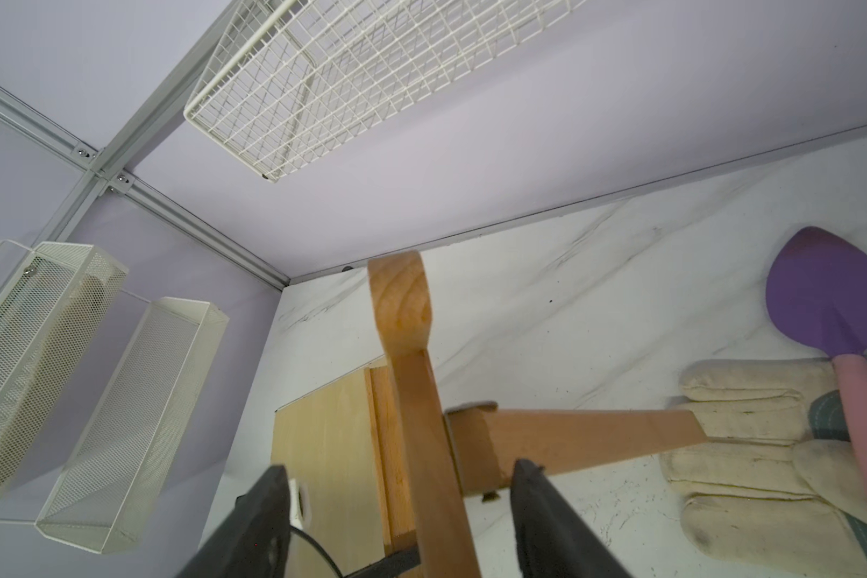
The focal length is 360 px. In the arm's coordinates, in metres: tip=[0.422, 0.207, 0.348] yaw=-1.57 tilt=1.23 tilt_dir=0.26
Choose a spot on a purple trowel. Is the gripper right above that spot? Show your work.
Purple trowel: at (811, 300)
Going straight down, the gripper lands at: (629, 561)
Offset right in the picture ≈ 0.197 m
Offset up in the picture ≈ 0.161 m
Picture right, in the arm's axes = (cos(yaw), sin(yaw)) = (cos(-1.57), sin(-1.57)) = (0.001, -1.000)
Picture up, in the arm's axes = (-sin(yaw), cos(yaw)) = (1.000, 0.001)
Move = offset right · picture right + offset up · picture up = 0.197 · (0.001, -1.000) + 0.161 · (1.000, 0.001) = (0.161, -0.197) m
New position = tip + move = (0.422, 0.207) + (0.161, -0.197) = (0.583, 0.010) m
Length of the move = √(0.161² + (-0.197)²) = 0.254 m
Lined up (within 0.02 m)? 0.254 ≥ 0.02, so no
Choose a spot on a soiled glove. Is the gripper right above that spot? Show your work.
Soiled glove: at (775, 506)
Going straight down, the gripper lands at: (629, 561)
Offset right in the picture ≈ 0.107 m
Offset up in the picture ≈ 0.027 m
Picture right, in the arm's axes = (cos(yaw), sin(yaw)) = (cos(-1.57), sin(-1.57)) = (0.001, -1.000)
Picture up, in the arm's axes = (-sin(yaw), cos(yaw)) = (1.000, 0.001)
Move = offset right · picture right + offset up · picture up = 0.107 · (0.001, -1.000) + 0.027 · (1.000, 0.001) = (0.027, -0.107) m
New position = tip + move = (0.422, 0.207) + (0.027, -0.107) = (0.449, 0.100) m
Length of the move = √(0.027² + (-0.107)²) = 0.110 m
Lined up (within 0.02 m)? 0.110 ≥ 0.02, so no
